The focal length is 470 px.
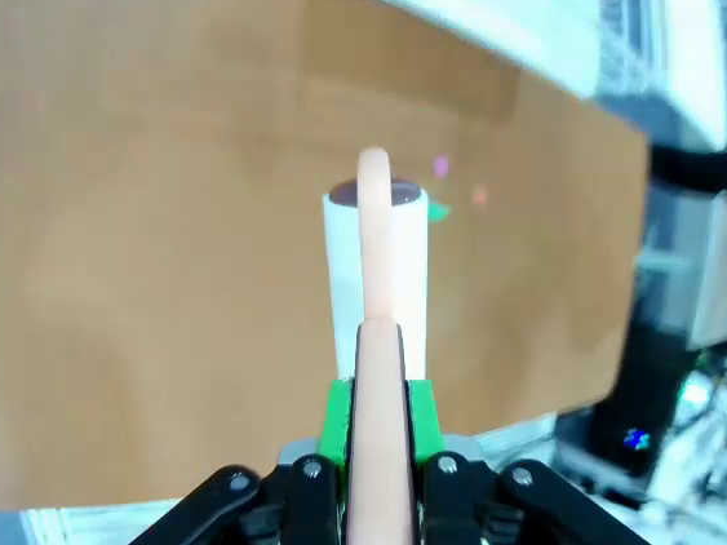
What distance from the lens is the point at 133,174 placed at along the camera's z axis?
39.0 cm

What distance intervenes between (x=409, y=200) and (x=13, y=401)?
1.399 ft

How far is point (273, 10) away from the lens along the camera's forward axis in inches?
16.97

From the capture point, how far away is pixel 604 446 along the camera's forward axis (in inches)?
85.63

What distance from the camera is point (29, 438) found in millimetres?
362

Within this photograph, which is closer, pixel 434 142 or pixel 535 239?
pixel 434 142

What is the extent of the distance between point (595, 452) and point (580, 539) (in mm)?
2601

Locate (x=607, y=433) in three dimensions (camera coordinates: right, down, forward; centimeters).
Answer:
(127.7, 83.9, 212.2)

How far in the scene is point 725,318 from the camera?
1627mm

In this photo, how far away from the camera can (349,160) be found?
505 mm

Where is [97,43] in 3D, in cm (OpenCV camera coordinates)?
(-24.6, -21.2, 34.6)

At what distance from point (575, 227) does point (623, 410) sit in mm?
1705

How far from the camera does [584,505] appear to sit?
0.083 m

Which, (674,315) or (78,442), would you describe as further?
(674,315)

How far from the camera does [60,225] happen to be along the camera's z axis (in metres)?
0.360

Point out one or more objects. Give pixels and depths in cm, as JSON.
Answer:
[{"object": "white roll", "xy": [408, 277], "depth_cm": 17.7}, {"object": "scraps", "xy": [440, 165], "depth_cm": 57.5}]

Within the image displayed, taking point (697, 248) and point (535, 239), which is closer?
point (535, 239)

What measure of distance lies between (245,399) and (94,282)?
20.4cm
